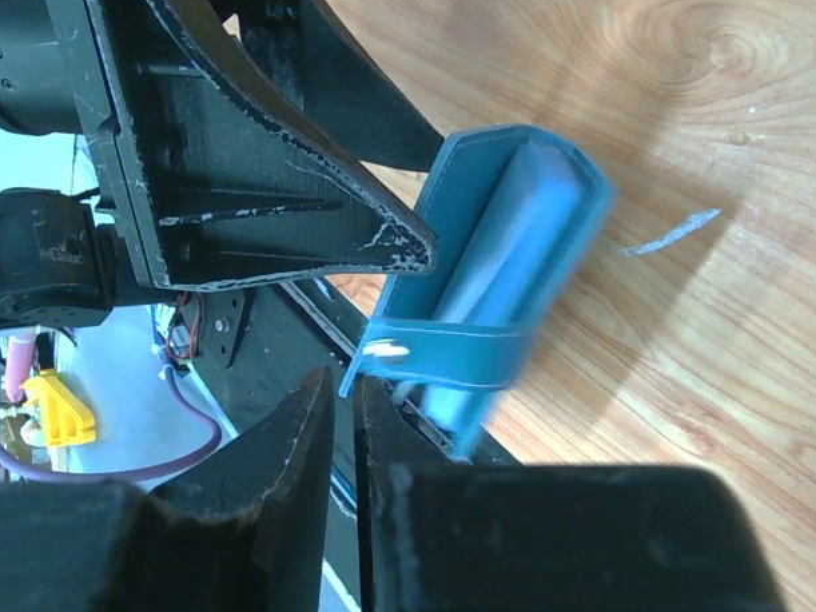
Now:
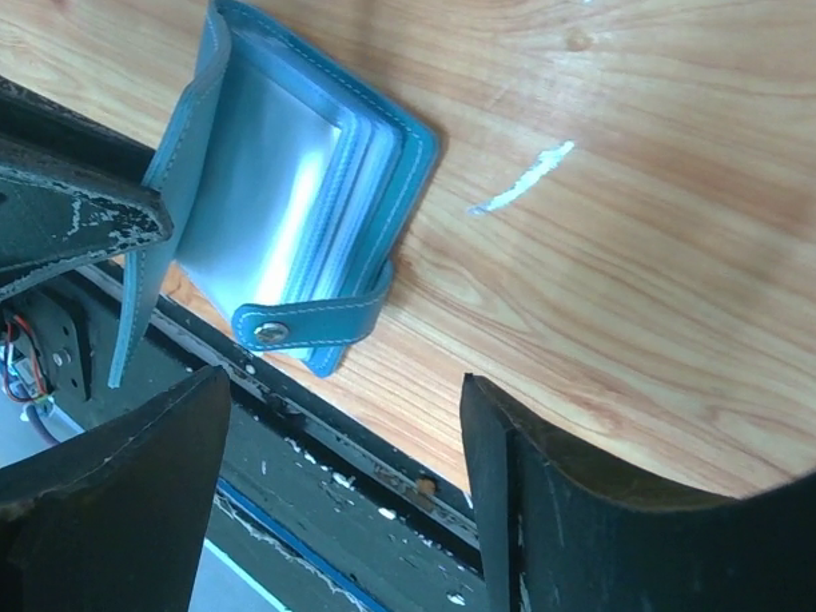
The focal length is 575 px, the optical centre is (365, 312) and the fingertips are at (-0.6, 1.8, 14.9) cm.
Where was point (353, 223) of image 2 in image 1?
[532, 259]
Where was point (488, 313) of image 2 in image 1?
[616, 336]
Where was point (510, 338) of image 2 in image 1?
[632, 361]
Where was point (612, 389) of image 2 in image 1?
[712, 416]
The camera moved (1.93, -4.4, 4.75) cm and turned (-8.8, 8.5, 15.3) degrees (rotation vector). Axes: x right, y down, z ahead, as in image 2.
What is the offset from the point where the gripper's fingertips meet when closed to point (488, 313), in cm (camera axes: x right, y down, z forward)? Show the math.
Match in image 1: (616, 336)
Lens distortion: small
Without the rotation = (616, 336) rotated by (8.8, -8.5, -15.3) degrees = (509, 196)
Parallax in y = 196 − 313 = -117 px
Pixels from centre = 196 − 312 = -116 px
Depth = (focal length × move down − pixels from centre × move ahead) / parallax = (575 × (-4.4) − (-116) × 4.75) / (-117) = (-2530 − (-551)) / (-117) = -1979 / (-117) = 16.9 cm
Right of the camera = (x − centre x) × depth / focal length = (488 − 365) × 16.9 / 575 = 3.6 cm
Down from the camera = (y − centre y) × depth / focal length = (313 − 312) × 16.9 / 575 = 0.0 cm
From the fingertips = (right, down, depth) − fingertips = (3.6, 0.0, 16.9) − (-0.6, 1.8, 14.9) = (4.2, -1.8, 2.0) cm
If I closed now, would that point be between the fingertips? no
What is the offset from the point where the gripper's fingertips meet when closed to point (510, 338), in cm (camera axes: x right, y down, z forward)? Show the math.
Match in image 1: (632, 361)
Lens distortion: small
Without the rotation = (632, 361) rotated by (8.8, -8.5, -15.3) degrees = (528, 215)
Parallax in y = 215 − 338 = -123 px
Pixels from centre = 215 − 312 = -97 px
Depth = (focal length × move down − pixels from centre × move ahead) / parallax = (575 × (-4.4) − (-97) × 4.75) / (-123) = (-2530 − (-460.75)) / (-123) = -2069.25 / (-123) = 16.8 cm
Right of the camera = (x − centre x) × depth / focal length = (510 − 365) × 16.8 / 575 = 4.2 cm
Down from the camera = (y − centre y) × depth / focal length = (338 − 312) × 16.8 / 575 = 0.8 cm
From the fingertips = (right, down, depth) − fingertips = (4.2, 0.8, 16.8) − (-0.6, 1.8, 14.9) = (4.8, -1.0, 1.9) cm
If I closed now, would that point be between the fingertips? no
